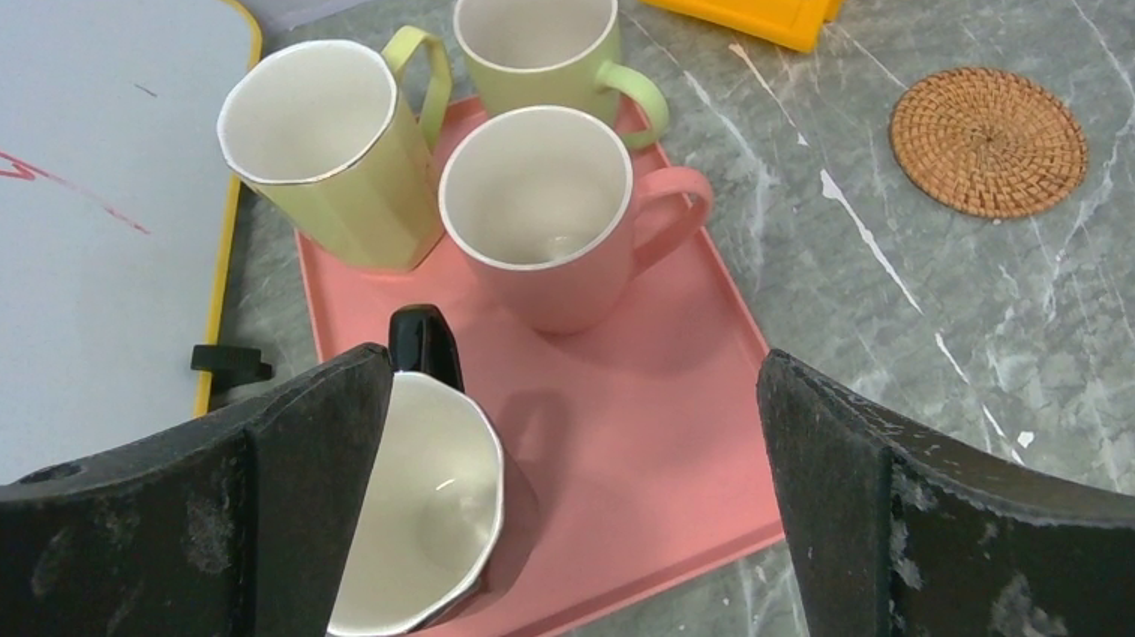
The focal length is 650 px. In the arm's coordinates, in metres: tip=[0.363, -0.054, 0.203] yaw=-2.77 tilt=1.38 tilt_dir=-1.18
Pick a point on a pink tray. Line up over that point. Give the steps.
Pink tray: pixel (618, 403)
Going straight down, the gripper lands at: (621, 498)
Gap right in the picture ≈ -0.001 m
Gap up in the picture ≈ 0.047 m
Picture right, in the arm's axes = (cos(yaw), sin(yaw)) = (cos(-2.77), sin(-2.77)) = (-0.932, -0.363)
Picture up, in the arm's axes = (-sin(yaw), cos(yaw)) = (0.363, -0.932)
Move = gap right · picture right + gap up · picture up = -0.001 · (-0.932, -0.363) + 0.047 · (0.363, -0.932) = (0.018, -0.043) m
Target = tip + move = (0.363, -0.054) + (0.018, -0.043) = (0.381, -0.097) m
Distance to move = √(0.018² + (-0.043)²) = 0.047 m
Already lined up (within 0.02 m)? 0.047 ≥ 0.02, so no
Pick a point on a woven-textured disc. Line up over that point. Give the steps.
Woven-textured disc: pixel (988, 143)
Going straight down, the gripper lands at: (621, 498)
Gap right in the picture ≈ 0.217 m
Gap up in the picture ≈ 0.197 m
Picture right, in the arm's axes = (cos(yaw), sin(yaw)) = (cos(-2.77), sin(-2.77)) = (-0.932, -0.363)
Picture up, in the arm's axes = (-sin(yaw), cos(yaw)) = (0.363, -0.932)
Move = gap right · picture right + gap up · picture up = 0.217 · (-0.932, -0.363) + 0.197 · (0.363, -0.932) = (-0.131, -0.262) m
Target = tip + move = (0.363, -0.054) + (-0.131, -0.262) = (0.232, -0.316) m
Distance to move = √((-0.131)² + (-0.262)²) = 0.293 m
Already lined up (within 0.02 m)? 0.293 ≥ 0.02, so no
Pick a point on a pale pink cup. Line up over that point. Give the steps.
Pale pink cup: pixel (543, 195)
Going straight down, the gripper lands at: (621, 498)
Gap right in the picture ≈ -0.034 m
Gap up in the picture ≈ 0.138 m
Picture right, in the arm's axes = (cos(yaw), sin(yaw)) = (cos(-2.77), sin(-2.77)) = (-0.932, -0.363)
Picture up, in the arm's axes = (-sin(yaw), cos(yaw)) = (0.363, -0.932)
Move = gap right · picture right + gap up · picture up = -0.034 · (-0.932, -0.363) + 0.138 · (0.363, -0.932) = (0.082, -0.116) m
Target = tip + move = (0.363, -0.054) + (0.082, -0.116) = (0.445, -0.170) m
Distance to move = √(0.082² + (-0.116)²) = 0.142 m
Already lined up (within 0.02 m)? 0.142 ≥ 0.02, so no
